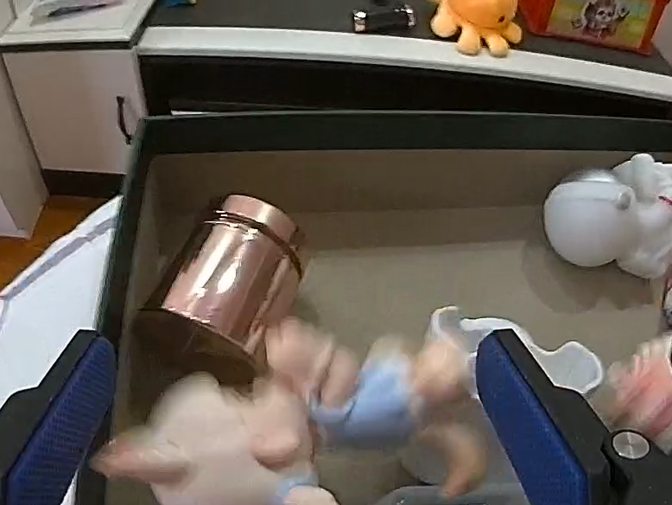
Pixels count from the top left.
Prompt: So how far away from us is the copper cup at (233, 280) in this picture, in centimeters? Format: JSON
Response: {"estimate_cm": 16.3}

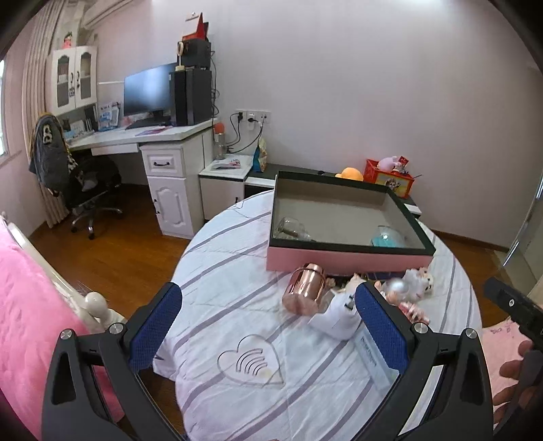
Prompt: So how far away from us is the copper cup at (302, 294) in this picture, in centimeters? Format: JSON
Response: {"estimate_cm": 22.4}

